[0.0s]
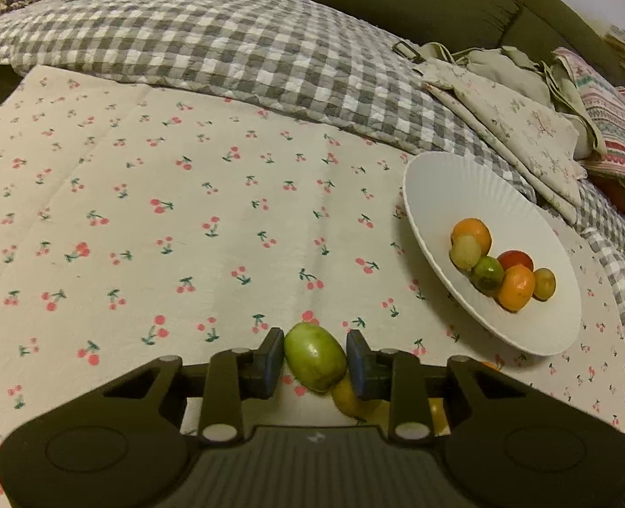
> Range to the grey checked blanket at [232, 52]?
Maybe 29.5 centimeters.
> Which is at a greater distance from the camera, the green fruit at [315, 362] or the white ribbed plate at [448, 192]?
That would be the white ribbed plate.
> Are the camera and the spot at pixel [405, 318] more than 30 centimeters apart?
no
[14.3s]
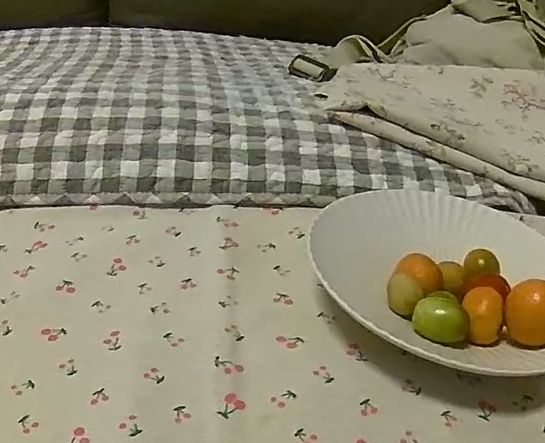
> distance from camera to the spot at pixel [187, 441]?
It's 28.6 centimeters away.
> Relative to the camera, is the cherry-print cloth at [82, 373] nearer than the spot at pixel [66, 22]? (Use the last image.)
yes
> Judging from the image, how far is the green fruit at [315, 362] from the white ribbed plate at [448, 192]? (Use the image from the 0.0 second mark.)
My estimate is 21.8 centimeters.
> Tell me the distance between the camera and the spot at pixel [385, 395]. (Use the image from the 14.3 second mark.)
It's about 33.0 centimeters away.
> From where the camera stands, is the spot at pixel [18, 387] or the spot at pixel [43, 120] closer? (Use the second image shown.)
The spot at pixel [18, 387].
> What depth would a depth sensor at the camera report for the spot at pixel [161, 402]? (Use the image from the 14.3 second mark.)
The camera is 30.7 centimeters from the spot at pixel [161, 402].
